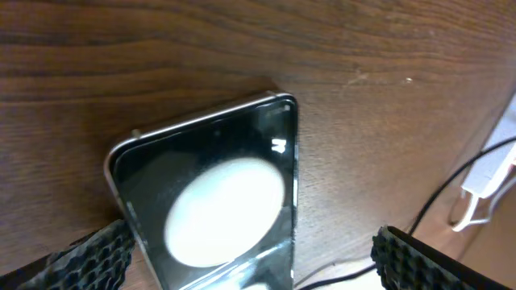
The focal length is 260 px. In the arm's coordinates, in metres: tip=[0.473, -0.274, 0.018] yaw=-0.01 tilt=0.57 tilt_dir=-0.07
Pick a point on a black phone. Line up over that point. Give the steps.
Black phone: at (155, 162)
Going straight down, the gripper lands at: (230, 207)
Offset right in the picture ≈ -0.025 m
Offset up in the picture ≈ 0.031 m
Picture right, in the arm's axes = (cos(yaw), sin(yaw)) = (cos(-0.01), sin(-0.01)) = (1.000, -0.010)
Picture up, in the arm's axes = (-sin(yaw), cos(yaw)) = (0.010, 1.000)
Move = offset right · picture right + offset up · picture up = -0.025 · (1.000, -0.010) + 0.031 · (0.010, 1.000) = (-0.025, 0.031) m
Target = tip + move = (0.473, -0.274) + (-0.025, 0.031) = (0.448, -0.243) m
Length of the move = √((-0.025)² + 0.031²) = 0.040 m
Lined up before the move (within 0.02 m)? 0.040 ≥ 0.02, so no
